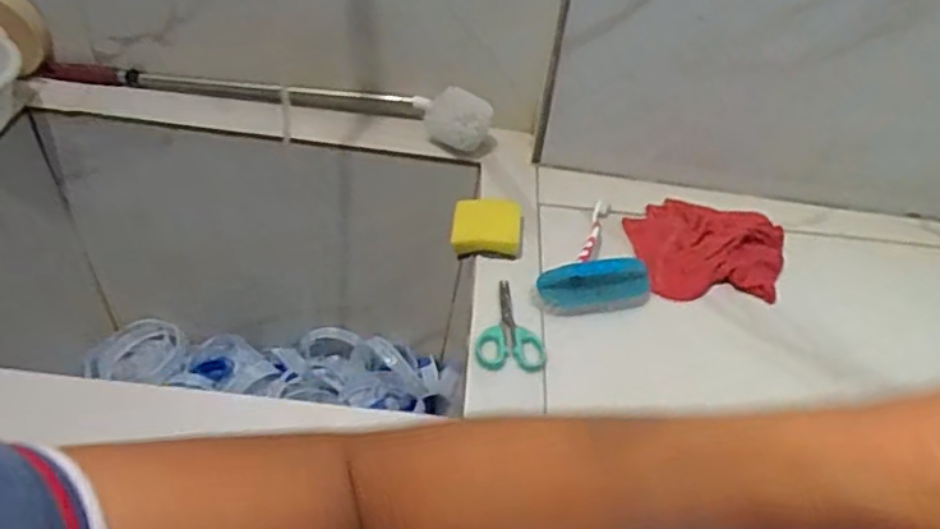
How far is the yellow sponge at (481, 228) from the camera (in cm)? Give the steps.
Endpoints: (450, 228), (521, 228)
Actual size ~ 7.9 cm
Size in the image = 521 - 450 = 71 px
Focal length ~ 760 px
Distance = focal length * actual size / size in the image = 760 * 7.9 / 71 = 84.6 cm
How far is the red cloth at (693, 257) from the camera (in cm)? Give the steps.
Endpoints: (623, 231), (784, 235)
Actual size ~ 18.4 cm
Size in the image = sqrt((784 - 623)**2 + (235 - 231)**2) = 161 px
Distance = focal length * actual size / size in the image = 760 * 18.4 / 161 = 86.9 cm
